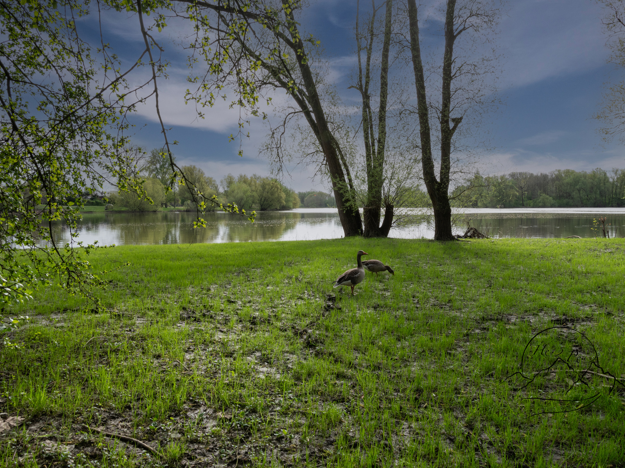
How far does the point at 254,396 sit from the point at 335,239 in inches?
626

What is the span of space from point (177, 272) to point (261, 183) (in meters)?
70.0

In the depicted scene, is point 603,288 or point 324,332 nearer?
point 324,332

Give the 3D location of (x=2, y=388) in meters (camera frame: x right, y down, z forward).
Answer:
(-3.42, 1.71, 3.19)

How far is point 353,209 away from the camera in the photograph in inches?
797

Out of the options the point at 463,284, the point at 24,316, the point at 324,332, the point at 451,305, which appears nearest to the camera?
the point at 24,316

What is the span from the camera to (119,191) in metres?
4.50

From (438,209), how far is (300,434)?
16.6 metres

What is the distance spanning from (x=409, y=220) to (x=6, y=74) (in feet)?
74.9

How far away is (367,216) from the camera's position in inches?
769

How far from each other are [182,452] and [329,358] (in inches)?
84.0

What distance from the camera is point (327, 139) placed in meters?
18.3

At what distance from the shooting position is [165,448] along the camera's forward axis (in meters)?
2.55

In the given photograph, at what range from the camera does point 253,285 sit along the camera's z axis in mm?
7998

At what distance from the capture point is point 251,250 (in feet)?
46.9

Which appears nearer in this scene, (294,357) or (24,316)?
(24,316)

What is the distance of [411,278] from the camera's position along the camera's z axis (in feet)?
28.4

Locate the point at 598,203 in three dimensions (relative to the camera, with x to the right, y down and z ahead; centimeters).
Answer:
(7255, -788, 7584)

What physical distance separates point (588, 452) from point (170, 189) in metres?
4.75

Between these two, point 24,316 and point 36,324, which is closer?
point 24,316

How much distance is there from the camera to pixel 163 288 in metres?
7.67

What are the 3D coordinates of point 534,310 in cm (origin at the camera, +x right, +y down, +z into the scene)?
(449, 154, 602)

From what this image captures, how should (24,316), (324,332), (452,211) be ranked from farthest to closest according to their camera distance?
(452,211) → (324,332) → (24,316)
